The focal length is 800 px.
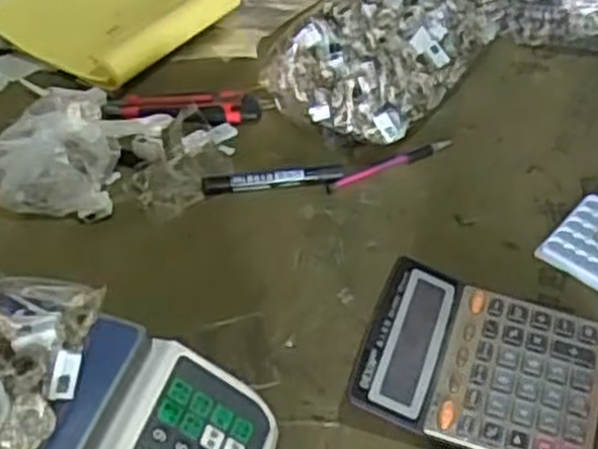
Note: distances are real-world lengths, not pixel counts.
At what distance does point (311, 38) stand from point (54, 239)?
11.72 inches

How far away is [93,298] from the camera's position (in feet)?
1.72

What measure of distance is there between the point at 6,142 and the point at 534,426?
1.631 feet

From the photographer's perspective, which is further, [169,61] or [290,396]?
[169,61]

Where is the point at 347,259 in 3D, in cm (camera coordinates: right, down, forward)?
(4.1, 2.9, 67.7)

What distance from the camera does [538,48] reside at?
87.2 centimetres

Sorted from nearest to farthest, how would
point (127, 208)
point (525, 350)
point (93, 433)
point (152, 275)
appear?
point (93, 433) → point (525, 350) → point (152, 275) → point (127, 208)

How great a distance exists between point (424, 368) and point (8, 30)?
603 millimetres

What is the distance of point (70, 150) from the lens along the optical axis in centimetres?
73.8

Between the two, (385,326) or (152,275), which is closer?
(385,326)

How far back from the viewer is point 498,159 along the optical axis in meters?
0.75

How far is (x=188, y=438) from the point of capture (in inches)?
19.98

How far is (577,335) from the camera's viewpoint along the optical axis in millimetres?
591

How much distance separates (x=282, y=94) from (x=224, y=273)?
21.0 cm

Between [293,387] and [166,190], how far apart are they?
242 mm

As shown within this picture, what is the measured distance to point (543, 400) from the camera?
0.55m

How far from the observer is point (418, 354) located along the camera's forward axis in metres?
0.58

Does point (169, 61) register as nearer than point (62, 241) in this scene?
No

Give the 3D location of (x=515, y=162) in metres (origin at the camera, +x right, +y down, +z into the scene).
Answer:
(0.205, -0.058, 0.744)

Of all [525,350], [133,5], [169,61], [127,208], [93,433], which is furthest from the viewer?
[133,5]

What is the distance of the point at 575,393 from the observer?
55.6cm

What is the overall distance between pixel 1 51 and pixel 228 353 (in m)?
0.48

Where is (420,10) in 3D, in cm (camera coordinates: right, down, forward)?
(11.9, -21.0, 77.3)
